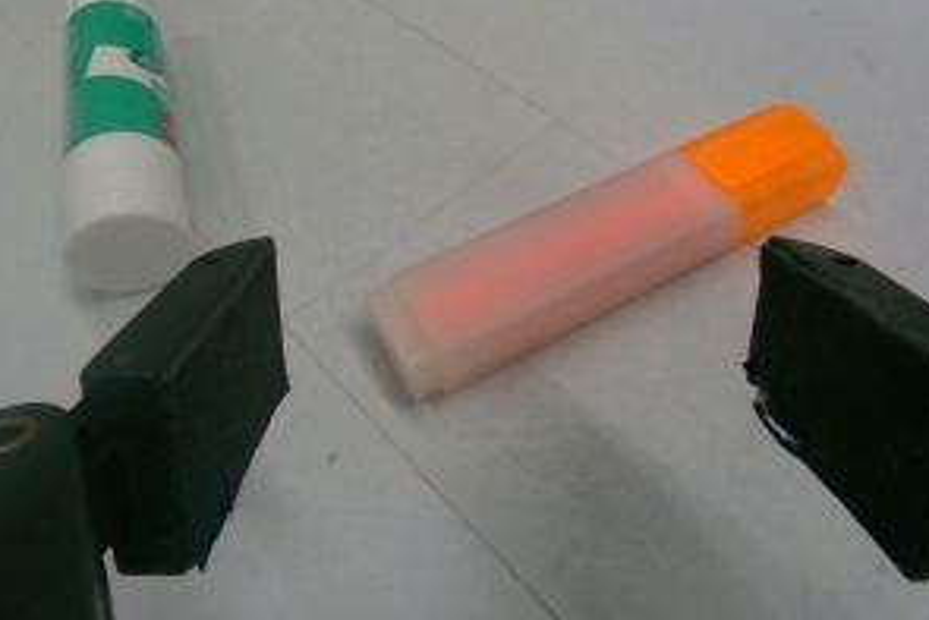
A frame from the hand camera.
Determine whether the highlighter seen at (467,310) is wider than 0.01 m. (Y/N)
Y
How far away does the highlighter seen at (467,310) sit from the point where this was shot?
0.14 m
